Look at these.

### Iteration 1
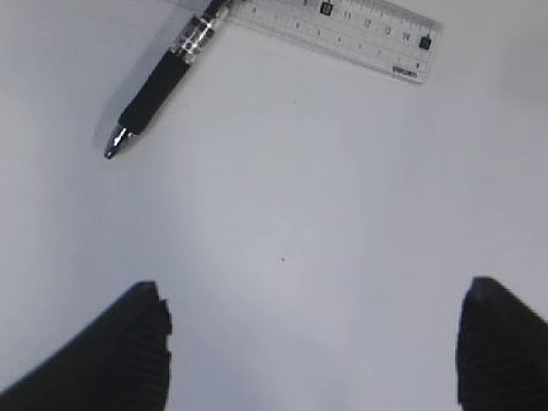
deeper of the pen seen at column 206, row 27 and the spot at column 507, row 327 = the pen seen at column 206, row 27

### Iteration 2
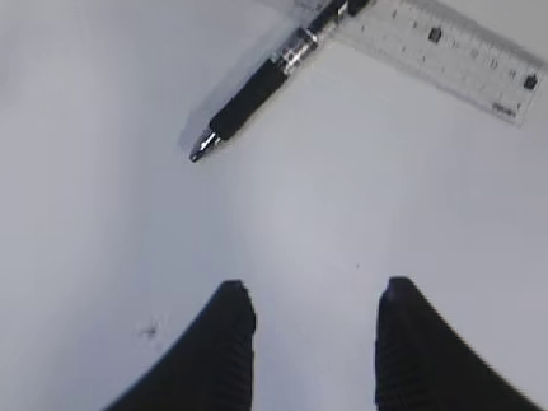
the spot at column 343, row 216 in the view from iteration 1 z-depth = 29.9 centimetres
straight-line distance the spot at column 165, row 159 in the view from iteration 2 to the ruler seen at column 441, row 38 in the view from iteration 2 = 12.9 centimetres
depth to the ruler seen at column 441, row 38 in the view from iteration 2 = 25.8 centimetres
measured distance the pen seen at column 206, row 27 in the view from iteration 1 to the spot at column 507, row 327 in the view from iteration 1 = 20.4 centimetres
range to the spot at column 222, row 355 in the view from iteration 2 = 9.0 centimetres
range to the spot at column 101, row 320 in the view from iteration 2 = 29.2 centimetres
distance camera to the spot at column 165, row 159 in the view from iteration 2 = 27.3 centimetres
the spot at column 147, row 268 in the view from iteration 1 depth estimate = 29.8 centimetres
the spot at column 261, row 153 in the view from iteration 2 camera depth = 27.3 centimetres
